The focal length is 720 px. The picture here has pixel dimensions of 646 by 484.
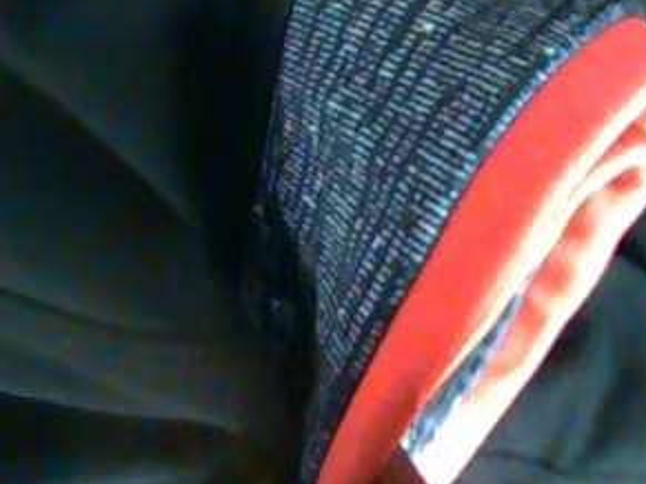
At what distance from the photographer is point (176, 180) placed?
0.641 feet

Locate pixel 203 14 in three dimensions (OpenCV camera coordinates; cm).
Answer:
(-3.0, -5.6, 17.4)

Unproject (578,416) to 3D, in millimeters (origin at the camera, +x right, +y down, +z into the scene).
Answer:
(71, 48, 204)

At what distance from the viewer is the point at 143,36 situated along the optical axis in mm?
180

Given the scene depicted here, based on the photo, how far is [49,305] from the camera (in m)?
0.222

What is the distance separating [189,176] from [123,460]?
109 millimetres

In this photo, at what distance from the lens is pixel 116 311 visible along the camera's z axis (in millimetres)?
216

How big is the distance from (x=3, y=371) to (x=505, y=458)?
16.2 centimetres

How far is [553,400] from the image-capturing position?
202 mm

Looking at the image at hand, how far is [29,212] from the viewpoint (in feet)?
0.683

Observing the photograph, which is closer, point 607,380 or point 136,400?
point 607,380

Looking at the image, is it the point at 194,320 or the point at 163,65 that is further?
the point at 194,320

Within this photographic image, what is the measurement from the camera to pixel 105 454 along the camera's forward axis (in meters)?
0.247

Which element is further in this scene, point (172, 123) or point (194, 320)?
point (194, 320)

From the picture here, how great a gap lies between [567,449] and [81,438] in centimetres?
15.8

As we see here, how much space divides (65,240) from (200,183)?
0.047 metres

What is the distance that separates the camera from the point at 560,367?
197 mm

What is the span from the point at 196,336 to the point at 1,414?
0.326ft

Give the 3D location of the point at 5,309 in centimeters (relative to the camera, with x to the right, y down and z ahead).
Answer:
(-10.1, 2.1, 22.9)

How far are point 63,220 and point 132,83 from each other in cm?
4.9

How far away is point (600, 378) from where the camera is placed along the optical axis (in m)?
0.198
